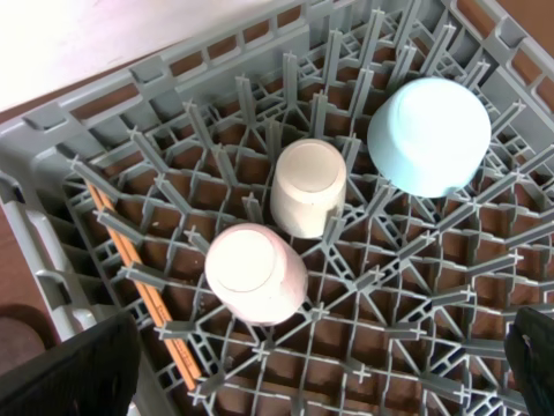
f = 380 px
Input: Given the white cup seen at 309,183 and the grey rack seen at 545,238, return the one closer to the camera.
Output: The white cup.
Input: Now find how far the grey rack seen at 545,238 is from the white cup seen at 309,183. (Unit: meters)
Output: ~0.266 m.
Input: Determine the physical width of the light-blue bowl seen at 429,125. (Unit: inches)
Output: ~4.4 in.
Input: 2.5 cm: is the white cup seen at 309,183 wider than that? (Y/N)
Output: Y.
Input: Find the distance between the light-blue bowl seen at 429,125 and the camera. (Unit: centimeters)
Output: ~33.7 cm.
